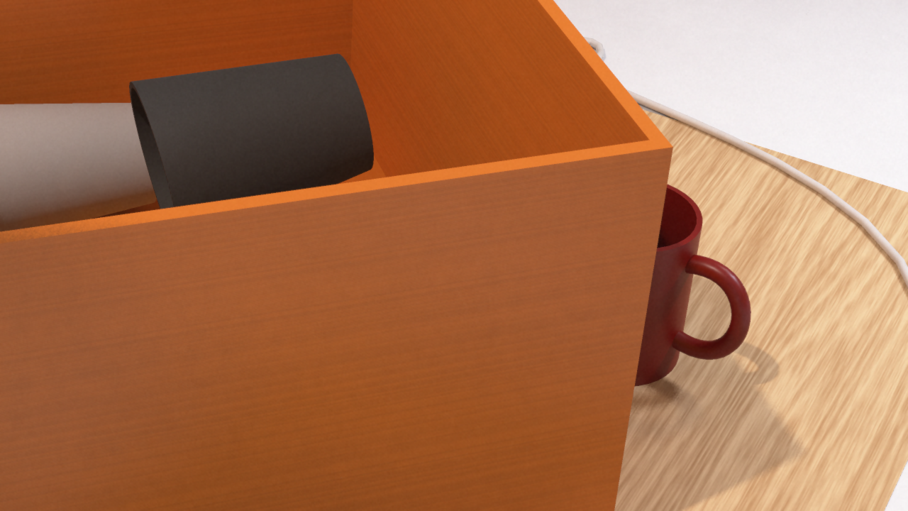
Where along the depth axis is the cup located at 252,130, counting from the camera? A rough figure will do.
~85cm
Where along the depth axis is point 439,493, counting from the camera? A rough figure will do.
~78cm
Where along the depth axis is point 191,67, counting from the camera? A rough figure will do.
~107cm
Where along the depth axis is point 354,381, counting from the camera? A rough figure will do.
~73cm
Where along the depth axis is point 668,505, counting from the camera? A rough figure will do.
~86cm
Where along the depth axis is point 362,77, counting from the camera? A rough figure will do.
~109cm
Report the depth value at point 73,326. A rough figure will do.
~66cm
